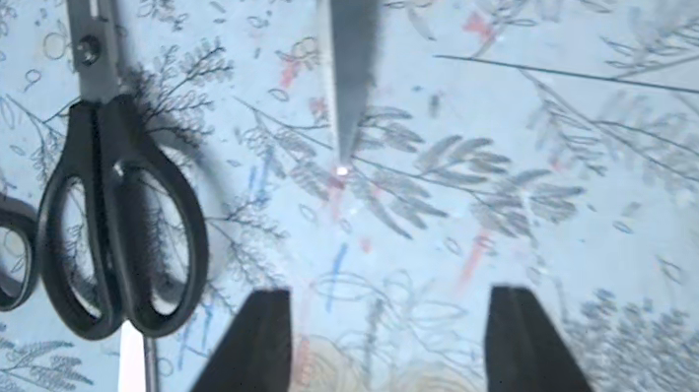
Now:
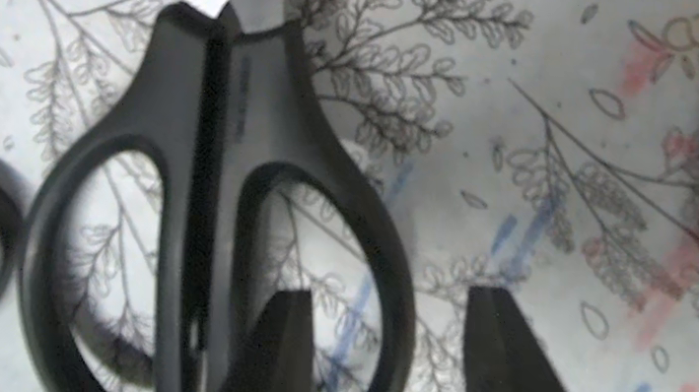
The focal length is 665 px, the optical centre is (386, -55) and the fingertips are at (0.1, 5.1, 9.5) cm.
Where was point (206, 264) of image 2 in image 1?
[106, 222]
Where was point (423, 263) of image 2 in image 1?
[217, 203]
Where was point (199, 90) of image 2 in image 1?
[90, 137]
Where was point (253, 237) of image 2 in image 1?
[131, 208]
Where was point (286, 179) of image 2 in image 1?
[136, 171]
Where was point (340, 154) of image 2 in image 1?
[157, 152]
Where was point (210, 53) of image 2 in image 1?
[92, 119]
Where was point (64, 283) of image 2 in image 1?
[64, 260]
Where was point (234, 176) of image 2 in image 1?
[110, 174]
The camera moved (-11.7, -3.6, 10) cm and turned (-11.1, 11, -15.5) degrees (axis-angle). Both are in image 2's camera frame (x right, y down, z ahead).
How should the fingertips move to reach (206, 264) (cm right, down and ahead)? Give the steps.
In image 1: (106, 222)
Lens distortion: small
With the camera's turn undone = (106, 222) rotated by (11.1, -11, 15.5) degrees = (-92, -2)
Disparity in x = -92 - 206 = -298 px
Pixels from centre = -92 - 386 = -478 px
Depth = (focal length * move right - pixels from centre * move ahead) / disparity = (665 * (-11.7) - (-478) * 10) / (-298) = (-7780.5 - (-4780)) / (-298) = -3000.5 / (-298) = 10.1 cm
Right of the camera ~ -2.7 cm
Down from the camera ~ 4.5 cm
Offset = (right, down, depth) - fingertips = (-2.7, 4.5, 10.1) - (0.1, 5.1, 9.5) = (-2.8, -0.6, 0.6) cm
Between the fingers? maybe
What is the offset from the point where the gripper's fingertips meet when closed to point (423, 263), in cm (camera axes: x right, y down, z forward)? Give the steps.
In image 1: (217, 203)
Lens distortion: small
With the camera's turn undone = (217, 203) rotated by (11.1, -11, 15.5) degrees = (36, 6)
Disparity in x = 36 - 423 = -387 px
Pixels from centre = 36 - 386 = -350 px
Depth = (focal length * move right - pixels from centre * move ahead) / disparity = (665 * (-11.7) - (-350) * 10) / (-387) = (-7780.5 - (-3500)) / (-387) = -4280.5 / (-387) = 11.1 cm
Right of the camera ~ 0.6 cm
Down from the camera ~ 5.0 cm
Offset = (right, down, depth) - fingertips = (0.6, 5.0, 11.1) - (0.1, 5.1, 9.5) = (0.5, -0.1, 1.6) cm
Between the fingers? maybe
